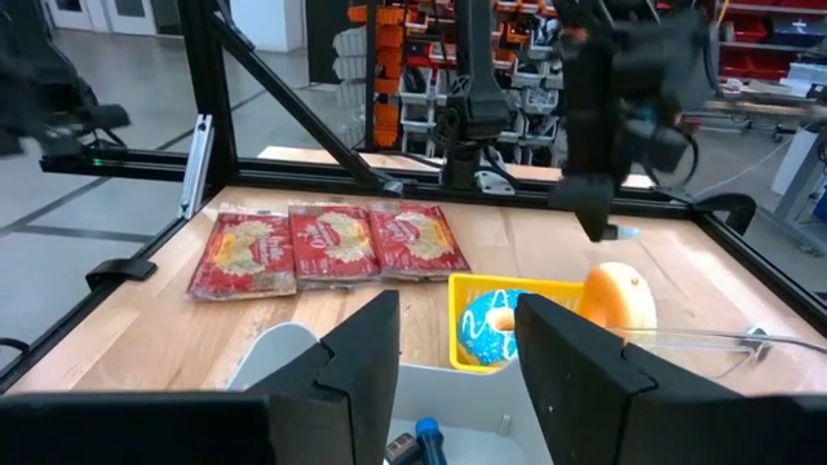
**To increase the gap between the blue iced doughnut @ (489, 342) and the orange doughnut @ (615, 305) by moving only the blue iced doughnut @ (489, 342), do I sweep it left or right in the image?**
Left

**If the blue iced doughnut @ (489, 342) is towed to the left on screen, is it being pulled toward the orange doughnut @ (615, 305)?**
No

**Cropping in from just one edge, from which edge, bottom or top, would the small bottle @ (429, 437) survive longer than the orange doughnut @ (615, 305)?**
Top

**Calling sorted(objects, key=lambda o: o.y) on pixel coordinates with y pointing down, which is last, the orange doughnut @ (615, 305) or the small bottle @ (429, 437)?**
The small bottle

